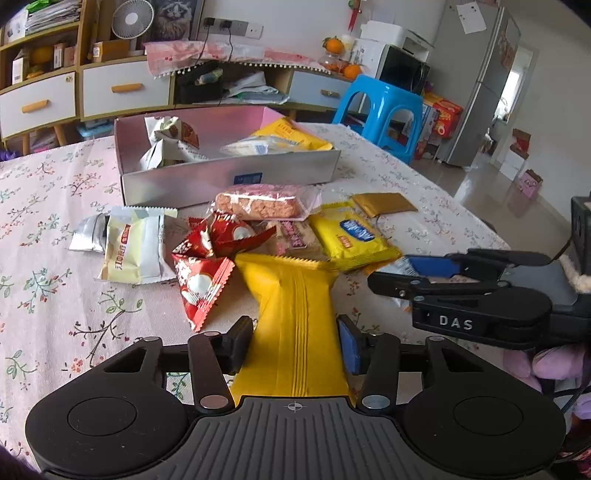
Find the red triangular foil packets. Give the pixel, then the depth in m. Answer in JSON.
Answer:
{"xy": [201, 284], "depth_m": 0.160}

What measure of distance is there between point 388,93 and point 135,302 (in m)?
1.185

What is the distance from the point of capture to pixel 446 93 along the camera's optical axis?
1577mm

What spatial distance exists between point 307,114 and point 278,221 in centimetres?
133.9

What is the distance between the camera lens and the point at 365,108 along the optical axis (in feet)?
4.580

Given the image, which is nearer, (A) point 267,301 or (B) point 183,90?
(A) point 267,301

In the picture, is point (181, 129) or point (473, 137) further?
point (473, 137)

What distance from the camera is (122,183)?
0.625 feet

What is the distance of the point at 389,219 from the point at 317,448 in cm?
30.0

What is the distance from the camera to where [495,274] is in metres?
0.178

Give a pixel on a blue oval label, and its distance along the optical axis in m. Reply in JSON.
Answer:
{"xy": [351, 236], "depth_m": 0.224}

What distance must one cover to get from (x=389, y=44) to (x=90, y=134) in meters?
1.499

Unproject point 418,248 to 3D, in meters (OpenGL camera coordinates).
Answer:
(0.134, 0.007, -0.283)

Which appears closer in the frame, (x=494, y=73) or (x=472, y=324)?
(x=472, y=324)

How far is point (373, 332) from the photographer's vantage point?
184 mm

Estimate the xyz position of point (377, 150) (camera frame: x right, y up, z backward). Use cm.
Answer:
(16.9, 21.7, -52.9)

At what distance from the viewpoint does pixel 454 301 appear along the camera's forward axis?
0.137 metres

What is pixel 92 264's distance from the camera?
17.4cm

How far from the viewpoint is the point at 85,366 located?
0.394ft

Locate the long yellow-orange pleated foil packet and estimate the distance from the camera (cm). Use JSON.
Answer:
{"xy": [296, 325], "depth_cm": 13.0}
